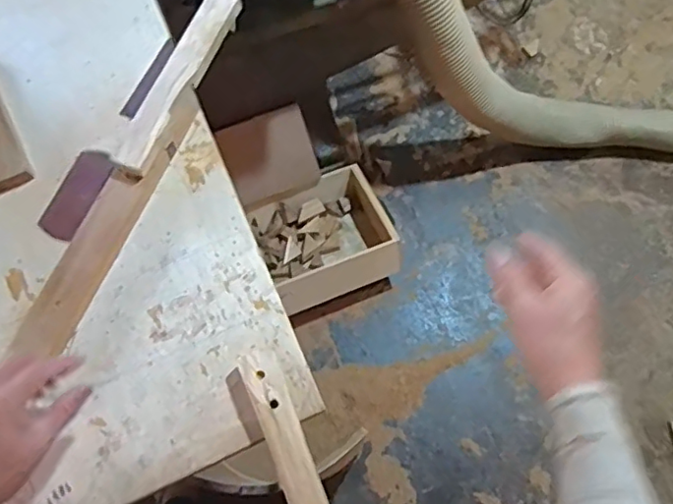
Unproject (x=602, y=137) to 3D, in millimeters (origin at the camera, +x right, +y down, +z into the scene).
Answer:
(834, -360, 1797)

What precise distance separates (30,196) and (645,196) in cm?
168.4

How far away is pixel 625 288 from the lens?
1696 mm

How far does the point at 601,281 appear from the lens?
5.598ft

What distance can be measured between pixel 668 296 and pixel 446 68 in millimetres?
933

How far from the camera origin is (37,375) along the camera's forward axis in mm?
573

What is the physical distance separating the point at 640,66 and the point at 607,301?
0.880 meters

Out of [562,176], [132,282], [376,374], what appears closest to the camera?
[132,282]

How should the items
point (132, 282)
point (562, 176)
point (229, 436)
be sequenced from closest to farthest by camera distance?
1. point (229, 436)
2. point (132, 282)
3. point (562, 176)

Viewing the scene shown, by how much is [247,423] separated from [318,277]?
88.8 centimetres

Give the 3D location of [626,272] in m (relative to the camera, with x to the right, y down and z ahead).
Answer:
(0.871, 0.062, 1.710)

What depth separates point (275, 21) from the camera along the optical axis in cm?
129.5

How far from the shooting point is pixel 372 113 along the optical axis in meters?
1.976

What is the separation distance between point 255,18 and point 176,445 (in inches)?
36.70

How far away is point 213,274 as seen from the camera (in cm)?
71.5

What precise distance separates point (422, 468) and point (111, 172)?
1141mm

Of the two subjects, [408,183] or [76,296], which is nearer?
[76,296]

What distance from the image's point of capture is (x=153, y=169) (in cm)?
74.8

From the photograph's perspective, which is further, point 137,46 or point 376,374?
point 376,374

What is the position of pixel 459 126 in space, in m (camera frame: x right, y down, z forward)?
(0.406, -0.411, 1.915)

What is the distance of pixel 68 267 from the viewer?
2.310 feet

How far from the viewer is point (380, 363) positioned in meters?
1.631

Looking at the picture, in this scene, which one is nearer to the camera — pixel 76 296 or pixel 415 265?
pixel 76 296
